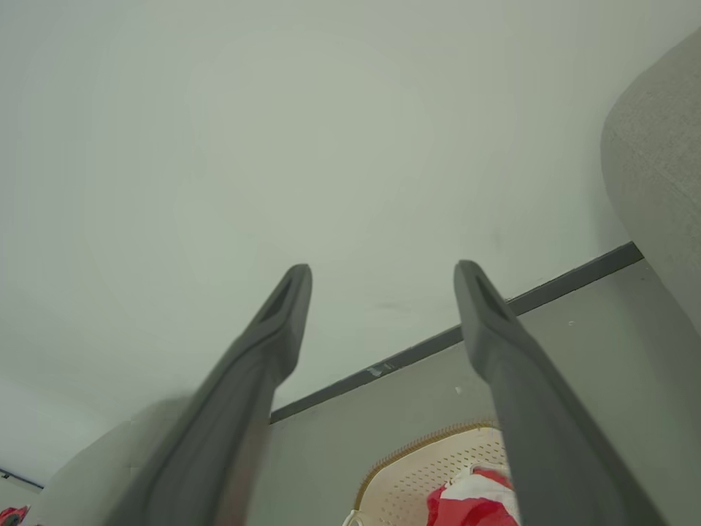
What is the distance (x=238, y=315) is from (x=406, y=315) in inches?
15.55

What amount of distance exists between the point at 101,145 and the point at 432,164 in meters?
0.563

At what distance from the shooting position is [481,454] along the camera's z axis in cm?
50.6

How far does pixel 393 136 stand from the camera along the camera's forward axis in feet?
1.734

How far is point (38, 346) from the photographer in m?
1.131

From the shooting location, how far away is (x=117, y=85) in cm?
55.5

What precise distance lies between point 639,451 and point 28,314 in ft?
4.551

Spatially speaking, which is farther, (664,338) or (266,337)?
(664,338)

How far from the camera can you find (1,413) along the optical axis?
1367mm

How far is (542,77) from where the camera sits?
0.439m

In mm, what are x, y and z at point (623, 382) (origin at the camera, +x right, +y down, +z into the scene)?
(396, 173, 503)

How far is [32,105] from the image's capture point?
1.972ft

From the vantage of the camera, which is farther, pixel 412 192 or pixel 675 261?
pixel 412 192

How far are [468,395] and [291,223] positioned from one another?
1.550ft

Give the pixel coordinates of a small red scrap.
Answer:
(10, 516)

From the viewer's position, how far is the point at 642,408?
46.6 cm

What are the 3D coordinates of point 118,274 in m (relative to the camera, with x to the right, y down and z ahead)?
(-0.530, 0.026, 0.846)
